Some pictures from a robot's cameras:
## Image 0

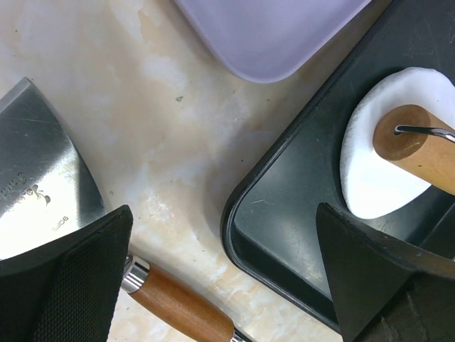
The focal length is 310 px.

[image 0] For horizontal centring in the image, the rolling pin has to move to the left.
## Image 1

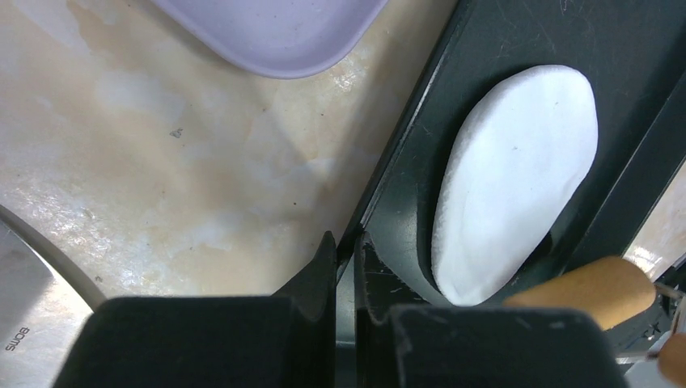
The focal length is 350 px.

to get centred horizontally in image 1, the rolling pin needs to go left.
